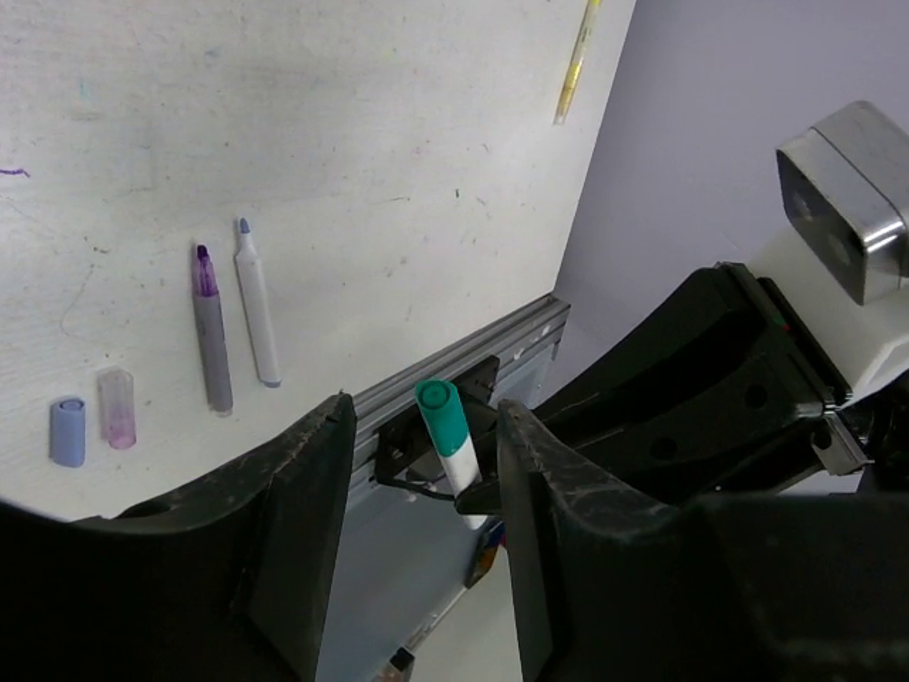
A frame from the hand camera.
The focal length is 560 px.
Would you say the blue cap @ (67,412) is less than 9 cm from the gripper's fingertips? No
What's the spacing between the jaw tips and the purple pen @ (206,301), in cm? About 17.8 cm
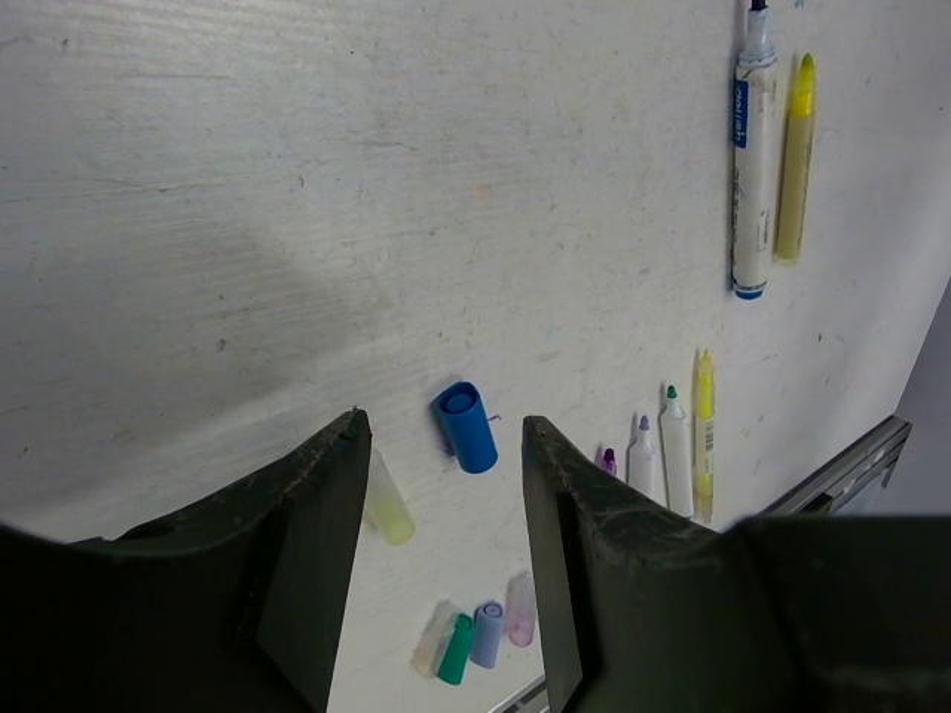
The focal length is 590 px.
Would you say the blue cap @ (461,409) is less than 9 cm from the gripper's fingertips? Yes
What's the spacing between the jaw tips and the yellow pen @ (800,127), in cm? About 23.6 cm
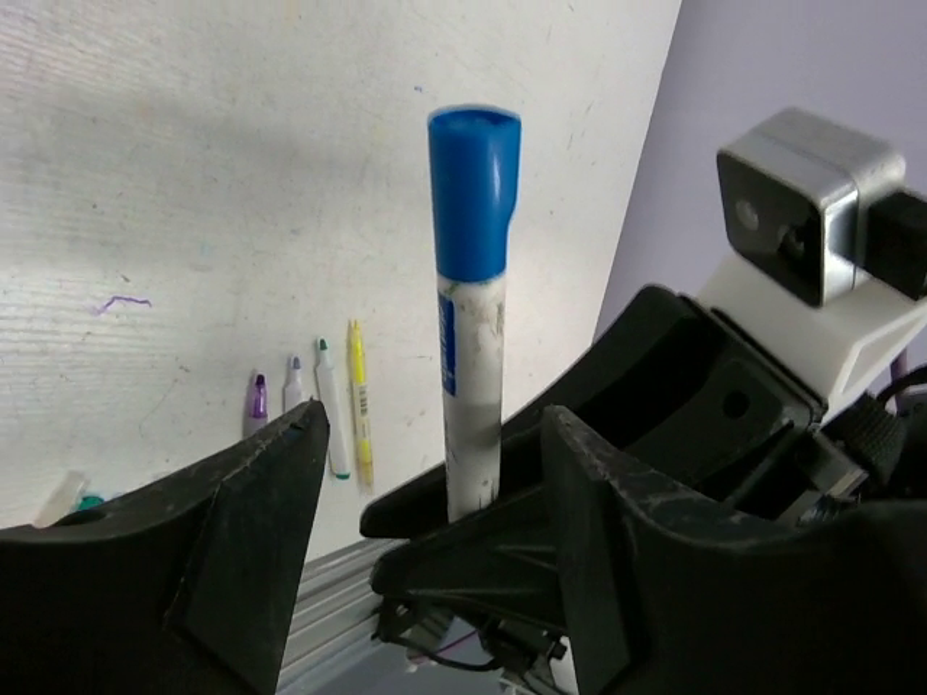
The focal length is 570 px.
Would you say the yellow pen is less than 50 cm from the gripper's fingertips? Yes
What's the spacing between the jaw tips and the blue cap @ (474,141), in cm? About 7.7 cm
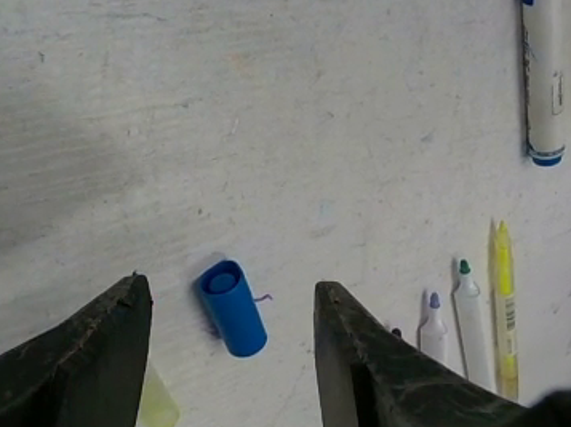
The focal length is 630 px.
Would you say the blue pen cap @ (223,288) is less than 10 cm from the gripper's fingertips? Yes
